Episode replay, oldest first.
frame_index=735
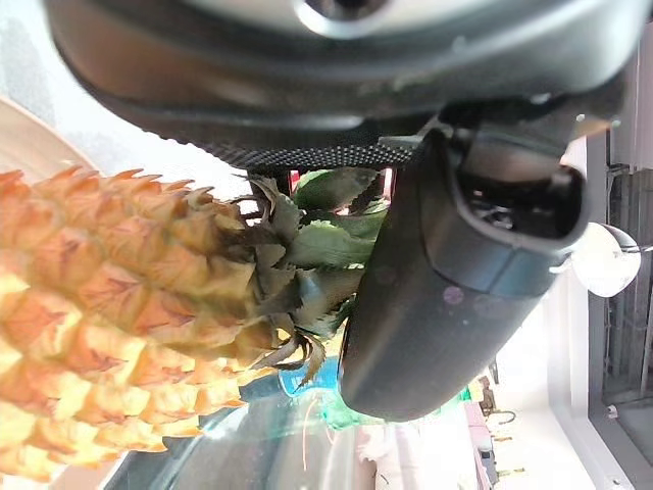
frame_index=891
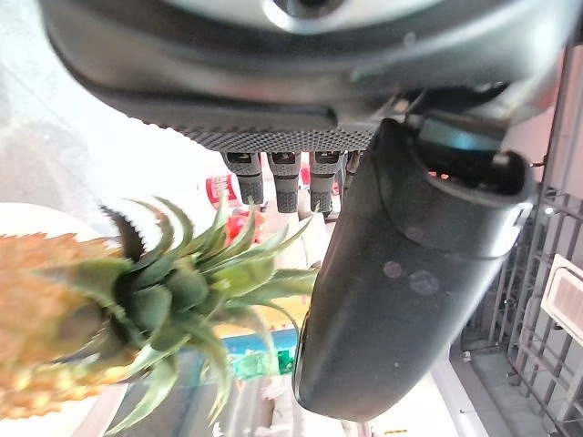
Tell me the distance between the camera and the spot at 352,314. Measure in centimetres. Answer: 6.8 centimetres
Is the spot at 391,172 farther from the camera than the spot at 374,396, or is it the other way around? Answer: the spot at 374,396
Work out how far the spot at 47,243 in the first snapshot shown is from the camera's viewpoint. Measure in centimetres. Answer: 7.6 centimetres
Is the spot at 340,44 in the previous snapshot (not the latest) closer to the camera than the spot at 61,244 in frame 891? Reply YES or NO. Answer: YES
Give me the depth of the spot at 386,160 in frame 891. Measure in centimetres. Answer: 5.2 centimetres
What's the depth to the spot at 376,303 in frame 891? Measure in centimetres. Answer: 6.3 centimetres
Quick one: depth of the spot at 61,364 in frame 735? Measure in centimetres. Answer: 7.7 centimetres
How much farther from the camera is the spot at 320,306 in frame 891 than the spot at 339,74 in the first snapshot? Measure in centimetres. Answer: 3.2 centimetres
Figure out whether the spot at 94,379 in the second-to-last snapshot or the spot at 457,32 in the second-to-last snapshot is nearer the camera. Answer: the spot at 457,32 in the second-to-last snapshot
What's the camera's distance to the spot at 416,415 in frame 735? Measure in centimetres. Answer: 8.1 centimetres
